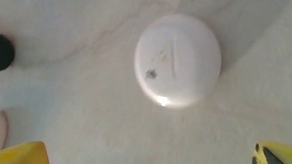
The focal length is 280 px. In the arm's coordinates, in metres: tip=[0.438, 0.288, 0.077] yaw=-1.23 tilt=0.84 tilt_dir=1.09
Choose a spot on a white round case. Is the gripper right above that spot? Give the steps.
White round case: at (178, 59)
Where the gripper would land: (223, 130)
Gap right in the picture ≈ -0.013 m
Gap up in the picture ≈ 0.036 m
Picture right, in the arm's axes = (cos(yaw), sin(yaw)) = (cos(-1.23), sin(-1.23)) = (0.334, -0.942)
Picture up, in the arm's axes = (-sin(yaw), cos(yaw)) = (0.942, 0.334)
Move = gap right × picture right + gap up × picture up = -0.013 × (0.334, -0.942) + 0.036 × (0.942, 0.334) = (0.030, 0.024) m
New position = tip + move = (0.438, 0.288) + (0.030, 0.024) = (0.468, 0.312) m
Length of the move = √(0.030² + 0.024²) = 0.038 m
Lined up (within 0.02 m)? 0.038 ≥ 0.02, so no
